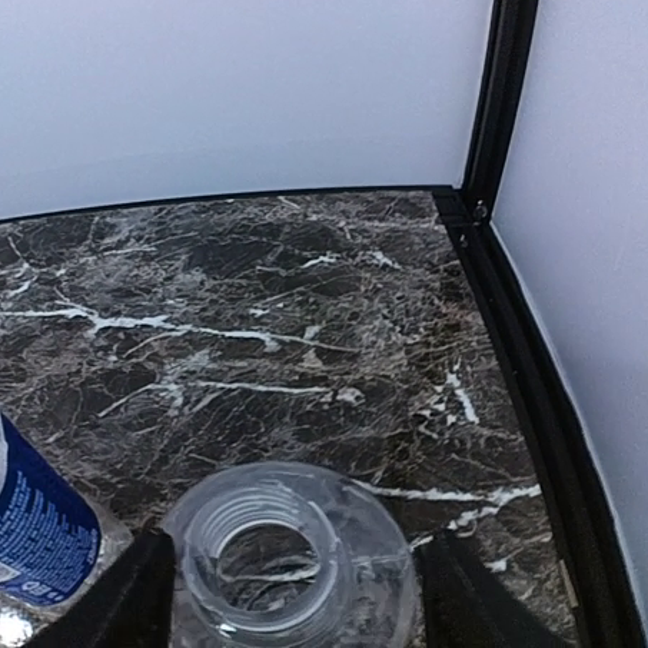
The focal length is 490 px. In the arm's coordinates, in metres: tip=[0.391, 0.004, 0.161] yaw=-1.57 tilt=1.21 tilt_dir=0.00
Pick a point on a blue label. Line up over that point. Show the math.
Blue label: at (33, 548)
Going straight down, the gripper lands at: (303, 630)
Offset right in the image ≈ -0.086 m
Offset up in the image ≈ 0.006 m
Image right, in the arm's axes = (cos(yaw), sin(yaw)) = (cos(-1.57), sin(-1.57)) = (0.001, -1.000)
Image up, in the arm's axes = (-sin(yaw), cos(yaw)) = (1.000, 0.001)
Move = offset right × image right + offset up × image up = -0.086 × (0.001, -1.000) + 0.006 × (1.000, 0.001) = (0.006, 0.086) m
Target = tip + move = (0.391, 0.004) + (0.006, 0.086) = (0.397, 0.090) m
Distance to move = √(0.006² + 0.086²) = 0.086 m
Lined up to begin with (within 0.02 m)? 0.086 ≥ 0.02, so no
